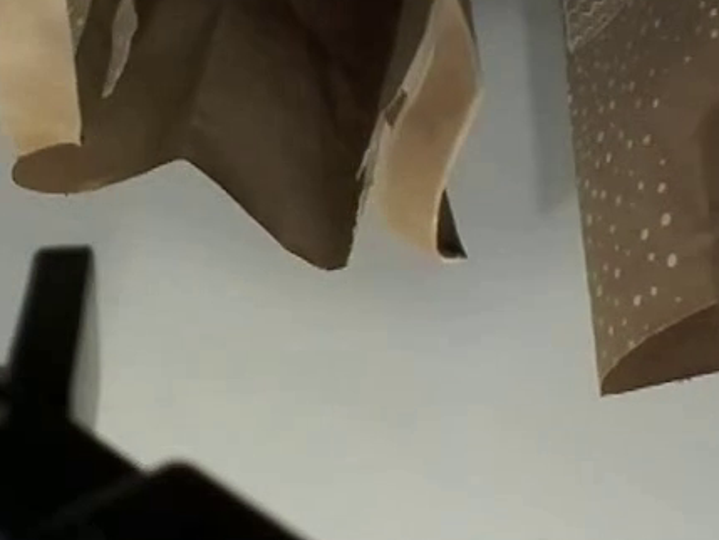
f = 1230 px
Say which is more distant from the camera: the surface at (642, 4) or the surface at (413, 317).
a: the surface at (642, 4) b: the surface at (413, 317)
b
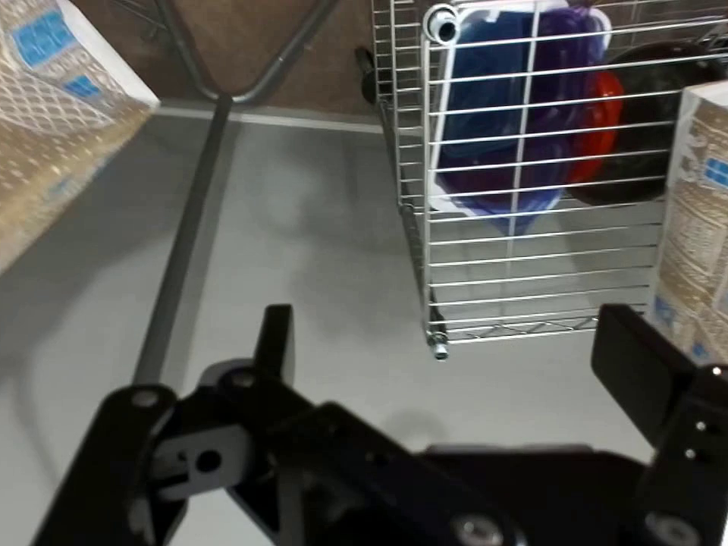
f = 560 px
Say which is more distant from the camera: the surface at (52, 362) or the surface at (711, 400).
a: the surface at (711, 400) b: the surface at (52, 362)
b
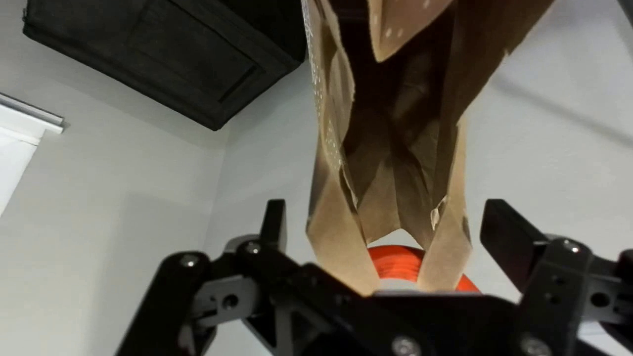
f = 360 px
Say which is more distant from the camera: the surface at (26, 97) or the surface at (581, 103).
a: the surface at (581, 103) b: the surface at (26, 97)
b
